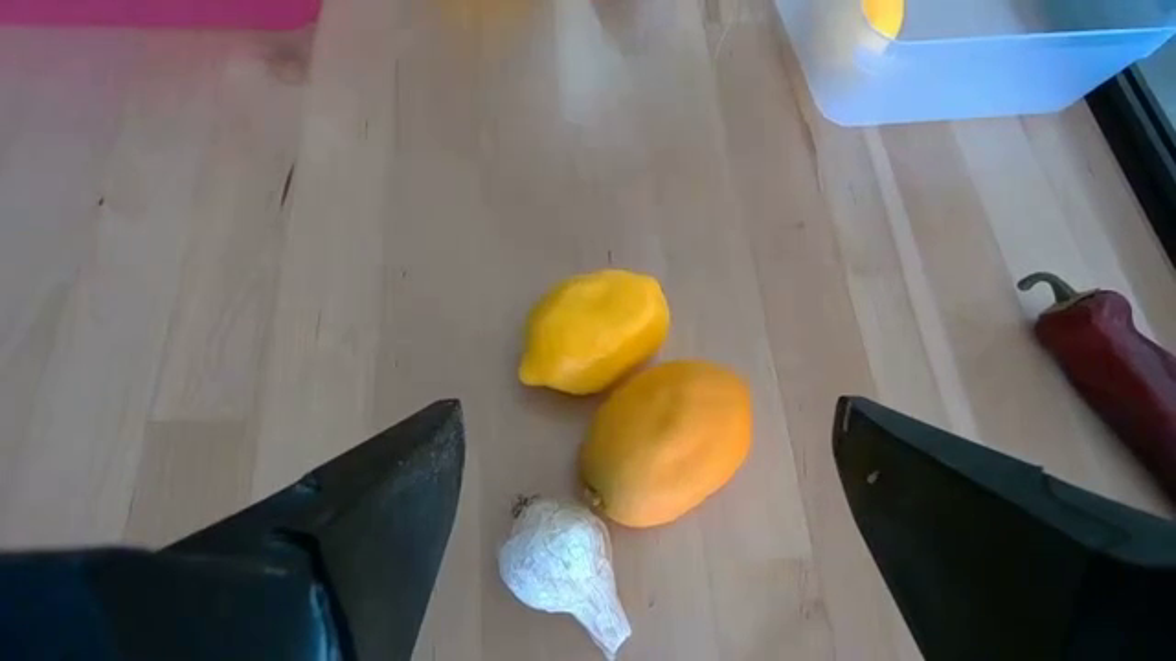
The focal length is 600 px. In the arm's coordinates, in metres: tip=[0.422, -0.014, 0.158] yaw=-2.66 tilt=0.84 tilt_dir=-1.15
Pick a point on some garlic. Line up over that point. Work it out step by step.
Garlic: pixel (557, 551)
Going straight down, the gripper lands at: (591, 530)
Gap right in the image ≈ -0.012 m
Gap up in the image ≈ -0.007 m
Image right, in the arm's axes = (cos(yaw), sin(yaw)) = (cos(-2.66), sin(-2.66)) = (-0.886, -0.463)
Image up, in the arm's axes = (-sin(yaw), cos(yaw)) = (0.463, -0.886)
Move = gap right · image right + gap up · image up = -0.012 · (-0.886, -0.463) + (-0.007) · (0.463, -0.886) = (0.007, 0.012) m
New position = tip + move = (0.422, -0.014) + (0.007, 0.012) = (0.429, -0.002) m
Length of the move = √(0.007² + 0.012²) = 0.014 m
Lined up to begin with (within 0.02 m)? 0.014 < 0.02, so yes
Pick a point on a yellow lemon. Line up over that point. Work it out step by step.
Yellow lemon: pixel (598, 322)
Going straight down, the gripper lands at: (591, 530)
Gap right in the image ≈ 0.002 m
Gap up in the image ≈ 0.079 m
Image right, in the arm's axes = (cos(yaw), sin(yaw)) = (cos(-2.66), sin(-2.66)) = (-0.886, -0.463)
Image up, in the arm's axes = (-sin(yaw), cos(yaw)) = (0.463, -0.886)
Move = gap right · image right + gap up · image up = 0.002 · (-0.886, -0.463) + 0.079 · (0.463, -0.886) = (0.035, -0.071) m
New position = tip + move = (0.422, -0.014) + (0.035, -0.071) = (0.457, -0.085) m
Length of the move = √(0.035² + (-0.071)²) = 0.079 m
Lined up to begin with (within 0.02 m)? 0.079 ≥ 0.02, so no
